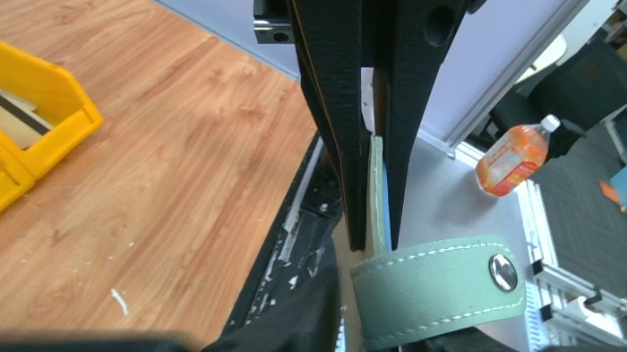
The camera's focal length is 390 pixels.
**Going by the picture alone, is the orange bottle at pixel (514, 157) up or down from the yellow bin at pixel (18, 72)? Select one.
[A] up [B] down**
B

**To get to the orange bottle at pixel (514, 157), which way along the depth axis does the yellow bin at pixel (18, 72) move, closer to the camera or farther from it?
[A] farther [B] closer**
A

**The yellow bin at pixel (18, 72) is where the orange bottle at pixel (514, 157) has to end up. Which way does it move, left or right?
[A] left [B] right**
A

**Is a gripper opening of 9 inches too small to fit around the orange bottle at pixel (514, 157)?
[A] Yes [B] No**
B

